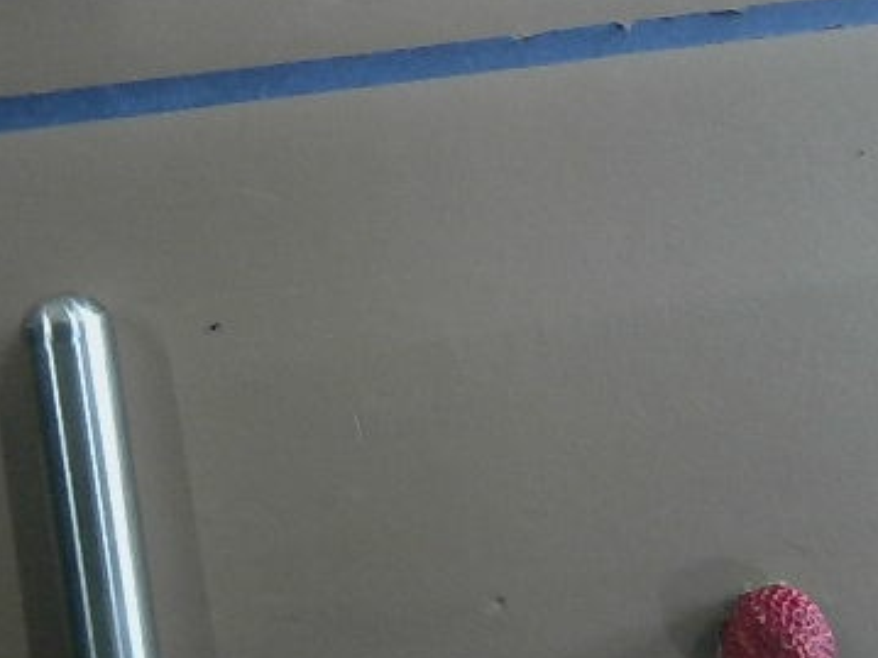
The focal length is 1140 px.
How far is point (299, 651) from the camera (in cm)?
32.3
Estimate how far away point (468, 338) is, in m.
0.329
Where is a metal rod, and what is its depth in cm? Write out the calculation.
Position in the image: (67, 331)
Edge pixels: (65, 579), (144, 567)
Size in the image = √((144 − 65)² + (579 − 567)²) = 80 px
Actual size ≈ 2.1 cm
Distance from the camera = focal length × actual size / size in the image = 1140 × 2.1 / 80 = 29.9 cm
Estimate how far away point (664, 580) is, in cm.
33.6
